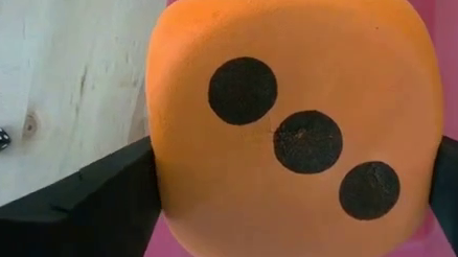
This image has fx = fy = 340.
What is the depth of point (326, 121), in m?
0.09
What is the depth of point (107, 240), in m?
0.07
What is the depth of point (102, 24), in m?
0.22
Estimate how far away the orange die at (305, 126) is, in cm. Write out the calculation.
True size ≈ 7.4 cm
Edges: (151, 126), (441, 126)
Size in the image = 441 − 151 = 290 px
Depth = focal length × true size ÷ size in the image = 340 × 7.4 ÷ 290 = 8.7 cm
